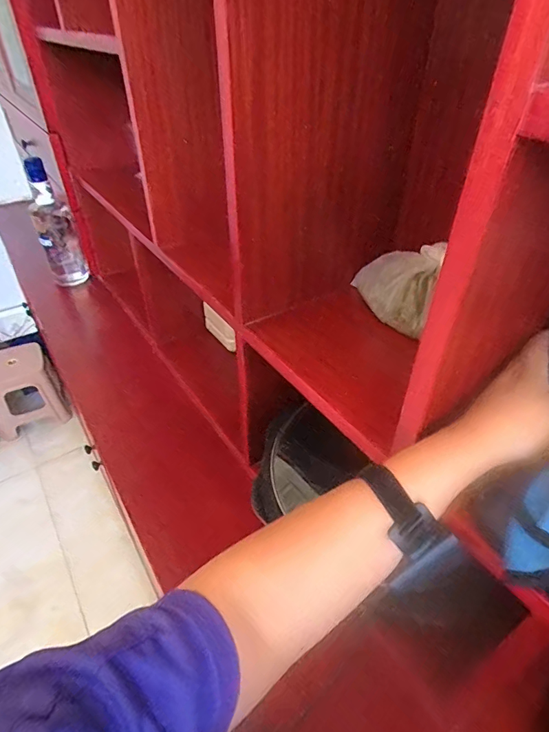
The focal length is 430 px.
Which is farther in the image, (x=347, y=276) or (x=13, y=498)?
(x=13, y=498)

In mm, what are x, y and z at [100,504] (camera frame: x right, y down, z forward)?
(-671, 534, 1647)

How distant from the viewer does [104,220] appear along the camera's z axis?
1.205m

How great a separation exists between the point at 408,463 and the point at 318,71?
0.417m

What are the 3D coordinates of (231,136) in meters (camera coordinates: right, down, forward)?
(-0.044, -0.237, 0.441)

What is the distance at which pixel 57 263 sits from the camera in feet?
4.263

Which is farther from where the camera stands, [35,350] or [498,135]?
[35,350]

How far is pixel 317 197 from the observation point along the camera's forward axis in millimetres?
552

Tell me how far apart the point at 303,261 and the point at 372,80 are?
0.735ft

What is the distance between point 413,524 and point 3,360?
1.965 meters

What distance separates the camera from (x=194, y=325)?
1089 mm

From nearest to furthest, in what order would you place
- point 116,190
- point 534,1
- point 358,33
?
point 534,1, point 358,33, point 116,190

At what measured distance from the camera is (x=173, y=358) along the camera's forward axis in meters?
1.109

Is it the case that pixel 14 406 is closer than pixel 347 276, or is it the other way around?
pixel 347 276

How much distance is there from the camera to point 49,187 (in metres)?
1.131

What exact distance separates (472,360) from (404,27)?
403 mm

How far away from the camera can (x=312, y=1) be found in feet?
1.370

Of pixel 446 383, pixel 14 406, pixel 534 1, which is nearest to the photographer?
pixel 534 1

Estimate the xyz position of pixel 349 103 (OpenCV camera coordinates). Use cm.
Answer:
(8.8, -30.7, 50.0)

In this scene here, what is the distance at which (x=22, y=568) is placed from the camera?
5.101 feet

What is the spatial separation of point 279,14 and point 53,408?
1.893 m

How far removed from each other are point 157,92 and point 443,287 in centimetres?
56.0

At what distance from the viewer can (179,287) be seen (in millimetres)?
1000
